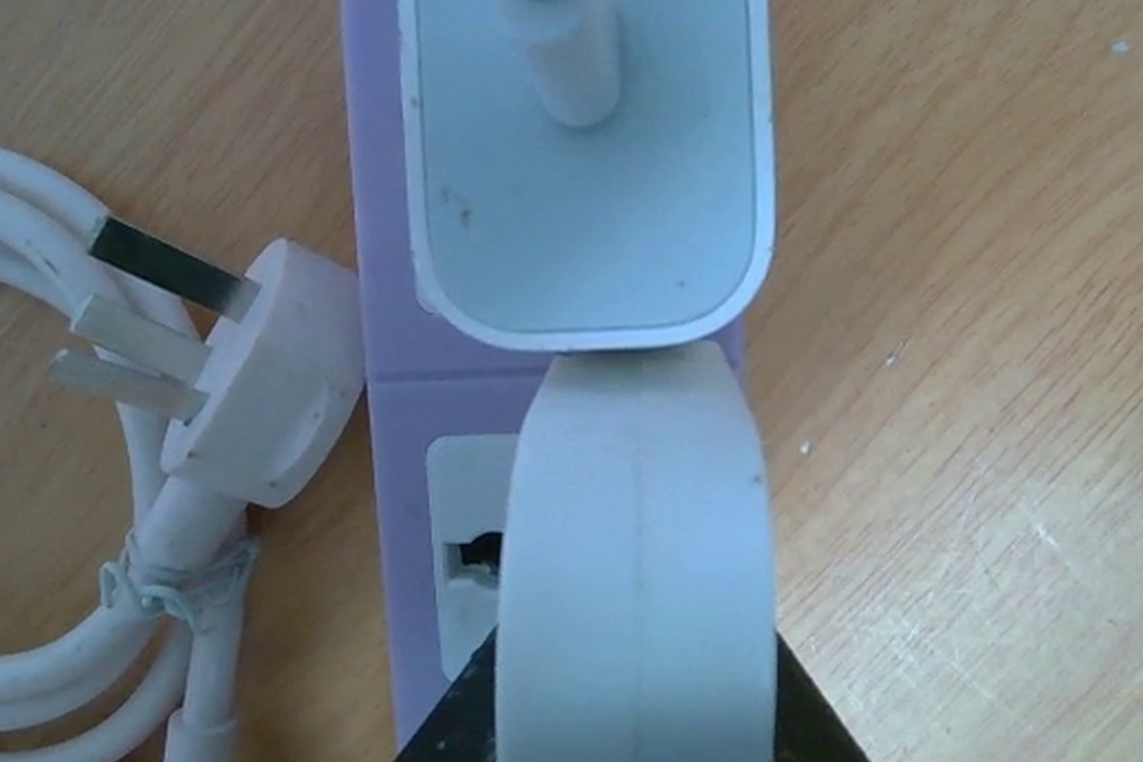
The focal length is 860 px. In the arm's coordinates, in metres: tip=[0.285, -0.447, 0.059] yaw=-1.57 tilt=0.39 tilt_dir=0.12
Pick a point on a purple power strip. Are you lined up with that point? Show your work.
Purple power strip: at (439, 382)
Where the gripper would land: (651, 542)
Gap right in the picture ~ -0.024 m
Gap up in the picture ~ 0.029 m
Picture right, in the arm's axes = (cos(yaw), sin(yaw)) = (cos(-1.57), sin(-1.57)) = (0.001, -1.000)
Picture up, in the arm's axes = (-sin(yaw), cos(yaw)) = (1.000, 0.001)
Move = gap right * picture right + gap up * picture up = -0.024 * (0.001, -1.000) + 0.029 * (1.000, 0.001) = (0.029, 0.024) m
Goal = tip + move = (0.285, -0.447) + (0.029, 0.024) = (0.314, -0.423) m
Length of the move = sqrt(0.029**2 + 0.024**2) = 0.038 m
Lined up (within 0.02 m)? 0.038 >= 0.02, so no
